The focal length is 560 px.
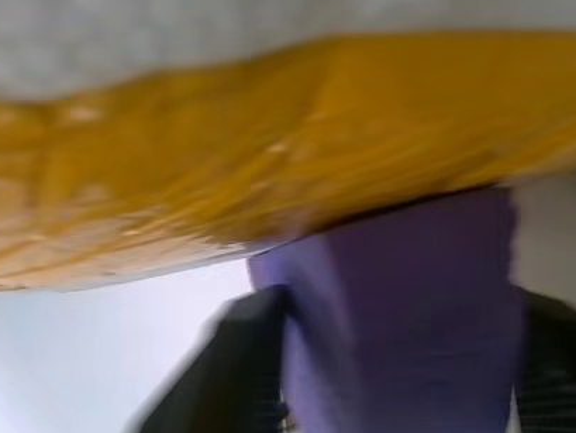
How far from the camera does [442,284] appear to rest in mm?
71

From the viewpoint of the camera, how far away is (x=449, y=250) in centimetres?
7.0

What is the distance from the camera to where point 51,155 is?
0.064m

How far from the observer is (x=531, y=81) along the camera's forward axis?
6.2 cm

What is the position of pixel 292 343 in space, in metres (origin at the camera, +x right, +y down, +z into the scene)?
(0.001, 0.021, 0.093)

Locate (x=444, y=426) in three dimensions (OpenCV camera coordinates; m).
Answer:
(0.023, 0.031, 0.079)

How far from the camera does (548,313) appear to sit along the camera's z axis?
0.074 metres

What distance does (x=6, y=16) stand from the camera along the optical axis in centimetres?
4.9

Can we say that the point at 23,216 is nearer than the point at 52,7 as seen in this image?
No

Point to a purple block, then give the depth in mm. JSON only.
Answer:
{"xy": [396, 373], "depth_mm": 75}

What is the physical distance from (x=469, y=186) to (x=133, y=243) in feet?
0.149

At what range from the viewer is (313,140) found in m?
0.067

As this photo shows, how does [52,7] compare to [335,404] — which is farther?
[335,404]

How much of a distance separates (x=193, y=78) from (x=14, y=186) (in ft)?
0.089

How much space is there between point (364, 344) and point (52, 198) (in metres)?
0.043

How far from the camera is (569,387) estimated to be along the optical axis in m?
0.066
